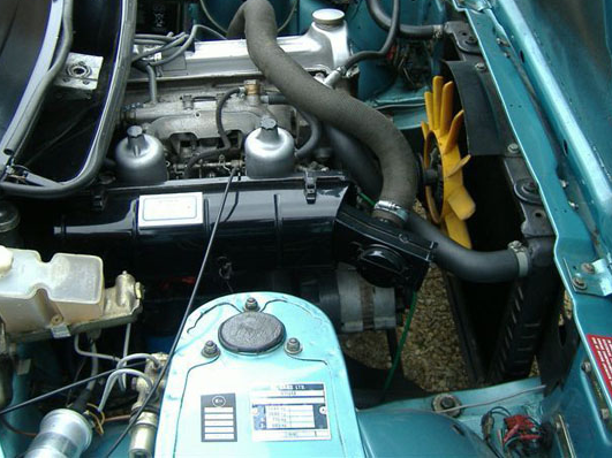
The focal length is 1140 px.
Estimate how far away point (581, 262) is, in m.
1.649
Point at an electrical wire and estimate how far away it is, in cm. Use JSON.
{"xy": [184, 319], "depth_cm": 159.5}
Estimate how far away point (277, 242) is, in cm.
178.0
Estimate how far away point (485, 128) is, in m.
1.899
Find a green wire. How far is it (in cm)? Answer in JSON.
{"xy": [400, 345], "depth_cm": 196.0}
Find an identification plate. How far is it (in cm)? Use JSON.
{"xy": [289, 412], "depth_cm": 144.0}
